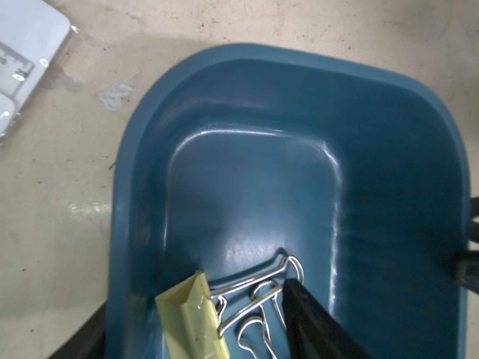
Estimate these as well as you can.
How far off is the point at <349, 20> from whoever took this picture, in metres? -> 0.164 m.
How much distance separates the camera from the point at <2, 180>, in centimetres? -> 9.3 cm.
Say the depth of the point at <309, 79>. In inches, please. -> 3.5 in.
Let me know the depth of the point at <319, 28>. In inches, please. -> 6.1 in.
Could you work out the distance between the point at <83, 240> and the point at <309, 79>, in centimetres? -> 14.2 cm.
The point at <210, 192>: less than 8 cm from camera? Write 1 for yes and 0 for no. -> 0
